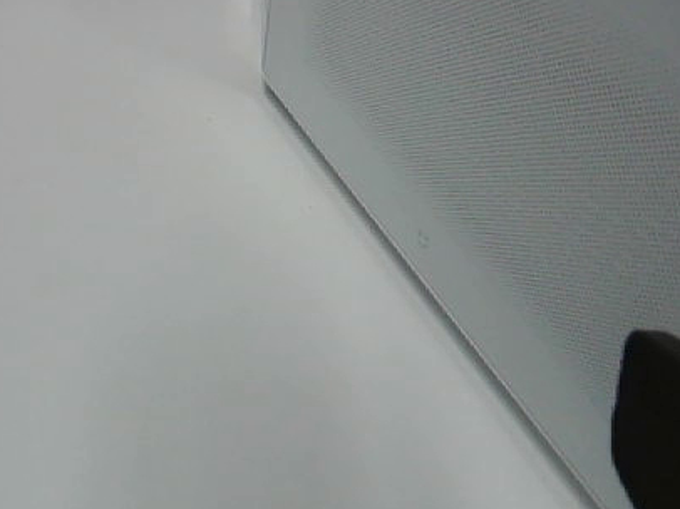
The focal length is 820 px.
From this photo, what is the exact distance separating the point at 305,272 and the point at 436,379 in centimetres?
9.1

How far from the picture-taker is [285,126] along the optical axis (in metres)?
0.529

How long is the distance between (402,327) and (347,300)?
3.3 centimetres

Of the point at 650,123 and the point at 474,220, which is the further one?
the point at 474,220

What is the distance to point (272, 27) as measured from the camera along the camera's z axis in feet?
1.664

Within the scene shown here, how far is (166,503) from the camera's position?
374mm

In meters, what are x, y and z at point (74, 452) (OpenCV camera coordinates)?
(-0.121, 0.090, 0.382)

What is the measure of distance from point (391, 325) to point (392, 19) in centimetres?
15.9

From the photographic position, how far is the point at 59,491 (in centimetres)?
37.1

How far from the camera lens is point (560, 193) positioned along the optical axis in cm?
33.8

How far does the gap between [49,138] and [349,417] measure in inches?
10.00

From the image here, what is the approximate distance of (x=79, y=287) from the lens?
43.7cm

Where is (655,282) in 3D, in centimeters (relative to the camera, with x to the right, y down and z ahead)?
(11.4, 0.9, 31.1)

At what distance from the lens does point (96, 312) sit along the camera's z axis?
0.429 m

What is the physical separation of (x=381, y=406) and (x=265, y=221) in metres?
0.129

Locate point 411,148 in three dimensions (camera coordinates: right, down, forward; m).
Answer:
(0.036, -0.054, 0.419)

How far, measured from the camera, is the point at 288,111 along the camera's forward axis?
53.9 cm

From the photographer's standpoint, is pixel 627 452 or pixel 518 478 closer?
pixel 627 452

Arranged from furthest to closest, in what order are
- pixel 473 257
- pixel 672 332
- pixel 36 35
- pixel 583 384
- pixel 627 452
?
pixel 36 35, pixel 473 257, pixel 583 384, pixel 672 332, pixel 627 452

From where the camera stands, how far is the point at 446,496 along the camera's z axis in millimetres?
392

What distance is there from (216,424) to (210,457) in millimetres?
17

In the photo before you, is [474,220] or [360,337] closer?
[474,220]

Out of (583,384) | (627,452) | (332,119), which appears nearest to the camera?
(627,452)
